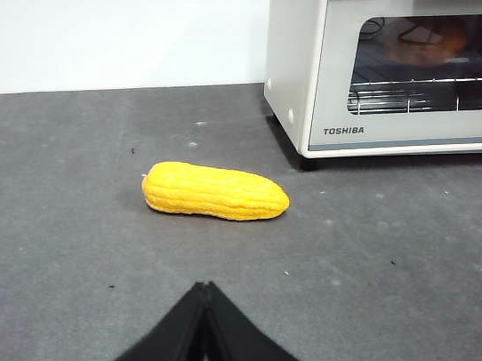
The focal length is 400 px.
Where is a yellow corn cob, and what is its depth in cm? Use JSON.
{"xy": [176, 187], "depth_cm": 35.9}
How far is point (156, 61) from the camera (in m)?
0.713
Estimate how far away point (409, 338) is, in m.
0.256
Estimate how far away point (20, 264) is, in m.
0.325
